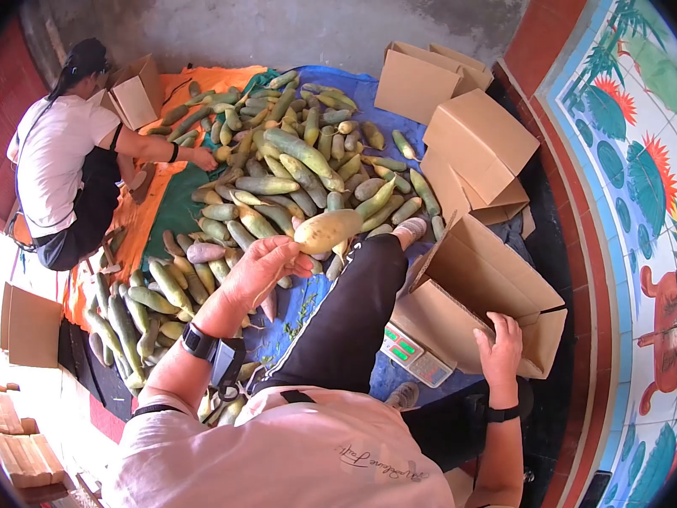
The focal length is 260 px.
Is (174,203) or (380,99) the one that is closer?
(174,203)

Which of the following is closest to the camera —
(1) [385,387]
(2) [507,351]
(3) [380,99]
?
(2) [507,351]

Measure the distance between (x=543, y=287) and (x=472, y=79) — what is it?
1.080 meters

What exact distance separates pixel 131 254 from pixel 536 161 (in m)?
1.732

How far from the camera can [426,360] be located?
739 millimetres

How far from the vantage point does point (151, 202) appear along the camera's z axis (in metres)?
0.915

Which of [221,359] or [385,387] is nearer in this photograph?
[221,359]

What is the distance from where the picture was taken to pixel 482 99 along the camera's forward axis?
2.502 feet

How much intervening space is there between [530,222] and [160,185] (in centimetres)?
164.4

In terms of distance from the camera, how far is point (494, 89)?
3.609 ft

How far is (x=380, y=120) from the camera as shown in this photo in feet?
3.735

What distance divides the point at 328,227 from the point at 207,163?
0.816 m

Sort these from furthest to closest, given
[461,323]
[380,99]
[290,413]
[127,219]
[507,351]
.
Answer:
[380,99], [127,219], [461,323], [507,351], [290,413]

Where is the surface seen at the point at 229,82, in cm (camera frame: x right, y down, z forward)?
(-64.4, -101.5, 119.7)

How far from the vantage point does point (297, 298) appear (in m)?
0.838

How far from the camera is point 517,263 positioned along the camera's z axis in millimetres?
467

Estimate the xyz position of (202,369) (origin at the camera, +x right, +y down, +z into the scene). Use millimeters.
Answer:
(-177, 150, 282)

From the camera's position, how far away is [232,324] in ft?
1.032

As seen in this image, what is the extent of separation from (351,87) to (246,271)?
1.357 m

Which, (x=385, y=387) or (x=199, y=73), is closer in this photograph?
(x=385, y=387)

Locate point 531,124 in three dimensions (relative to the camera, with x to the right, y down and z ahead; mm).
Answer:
(861, -575, 816)

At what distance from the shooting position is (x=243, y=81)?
1183 millimetres

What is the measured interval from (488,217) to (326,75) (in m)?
1.207
